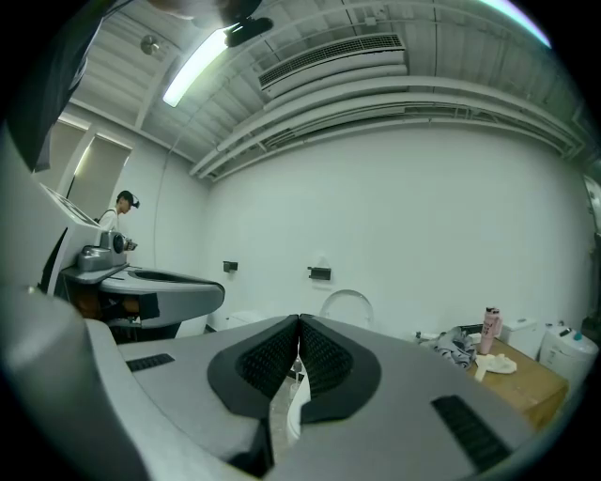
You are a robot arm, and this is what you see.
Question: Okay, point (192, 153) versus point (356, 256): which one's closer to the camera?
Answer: Closer: point (356, 256)

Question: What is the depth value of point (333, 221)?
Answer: The depth is 46.3 inches.

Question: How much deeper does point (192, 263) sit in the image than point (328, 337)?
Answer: The gap is 78.5 inches.

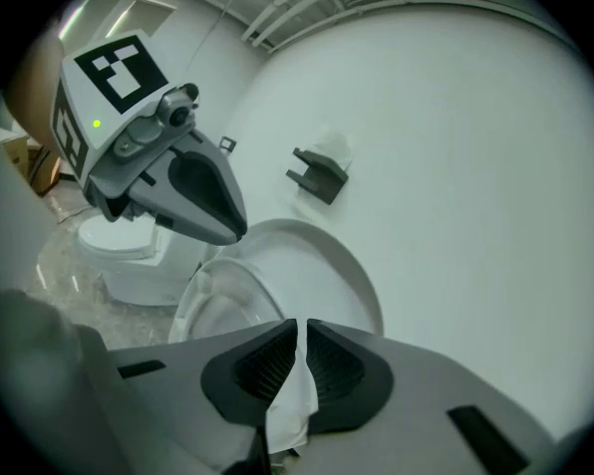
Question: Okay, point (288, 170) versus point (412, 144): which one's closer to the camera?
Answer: Closer: point (412, 144)

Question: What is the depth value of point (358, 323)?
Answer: The depth is 6.7 inches.

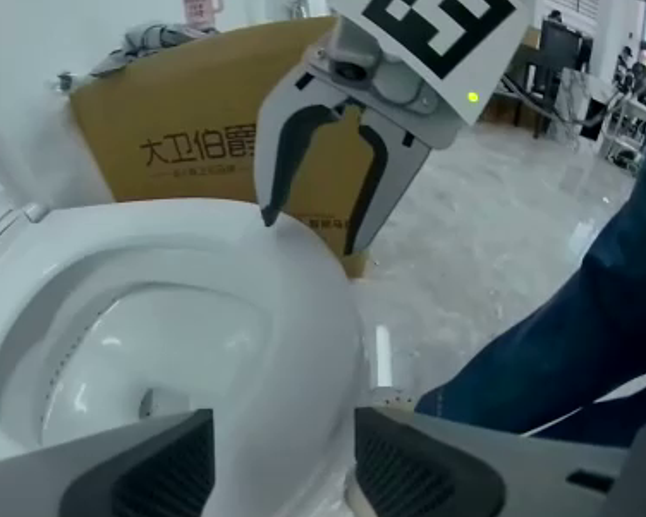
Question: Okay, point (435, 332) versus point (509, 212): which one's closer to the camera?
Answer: Closer: point (435, 332)

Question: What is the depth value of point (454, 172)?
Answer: The depth is 52.2 inches.

